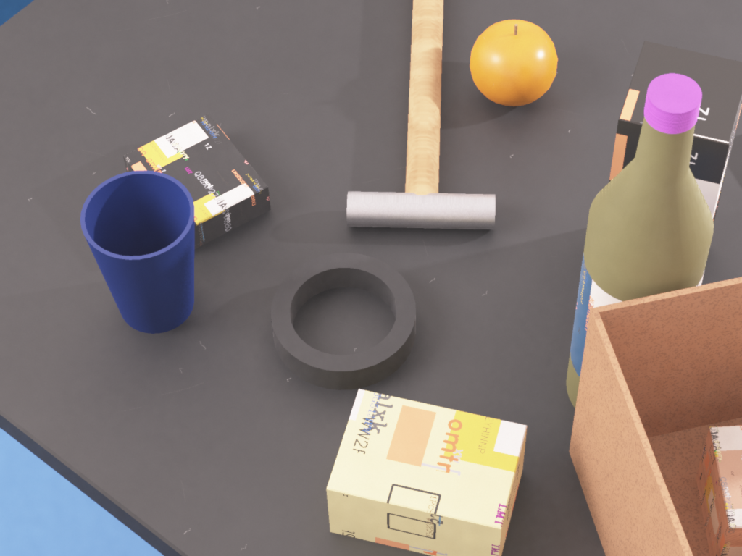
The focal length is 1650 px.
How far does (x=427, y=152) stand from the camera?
1.257m

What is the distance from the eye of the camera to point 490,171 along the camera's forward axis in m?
1.277

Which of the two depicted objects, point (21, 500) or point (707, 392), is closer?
point (707, 392)

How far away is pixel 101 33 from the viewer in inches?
54.13

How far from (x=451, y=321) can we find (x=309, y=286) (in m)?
0.105

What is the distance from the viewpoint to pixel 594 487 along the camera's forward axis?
1075mm

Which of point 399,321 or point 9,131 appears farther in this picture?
point 9,131

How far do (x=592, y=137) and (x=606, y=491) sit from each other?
0.351 meters

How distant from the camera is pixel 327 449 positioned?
1134 mm

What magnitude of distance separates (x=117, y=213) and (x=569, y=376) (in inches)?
13.26

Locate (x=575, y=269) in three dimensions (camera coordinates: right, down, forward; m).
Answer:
(0.151, -0.006, 1.220)

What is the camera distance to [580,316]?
3.521 ft

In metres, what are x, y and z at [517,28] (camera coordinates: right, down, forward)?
(0.112, -0.192, 1.270)

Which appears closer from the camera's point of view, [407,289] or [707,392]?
[707,392]

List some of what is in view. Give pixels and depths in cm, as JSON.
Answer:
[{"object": "cup", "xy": [141, 229], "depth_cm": 118.7}, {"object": "box", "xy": [206, 176], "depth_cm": 124.3}]

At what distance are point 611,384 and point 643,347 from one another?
6.7cm

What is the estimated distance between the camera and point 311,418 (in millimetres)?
1149

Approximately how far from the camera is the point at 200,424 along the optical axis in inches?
45.20
